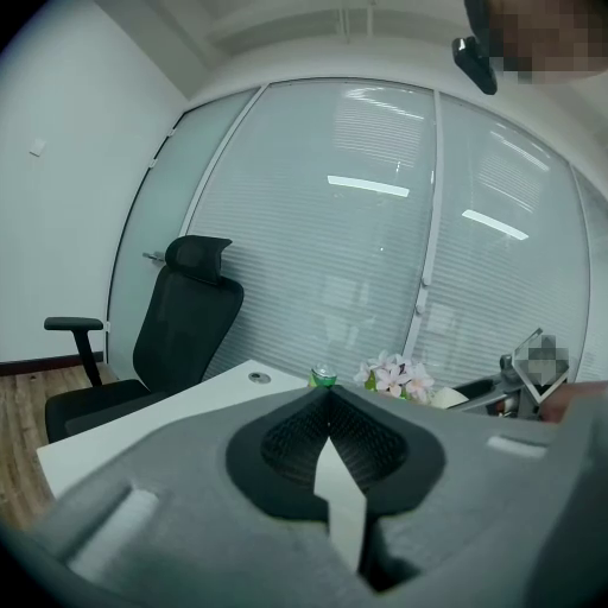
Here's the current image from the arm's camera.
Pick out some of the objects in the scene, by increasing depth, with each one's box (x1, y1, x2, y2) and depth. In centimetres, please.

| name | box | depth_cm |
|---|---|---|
| pink flower bouquet | [354, 352, 433, 405] | 33.2 |
| green can | [309, 363, 337, 387] | 40.1 |

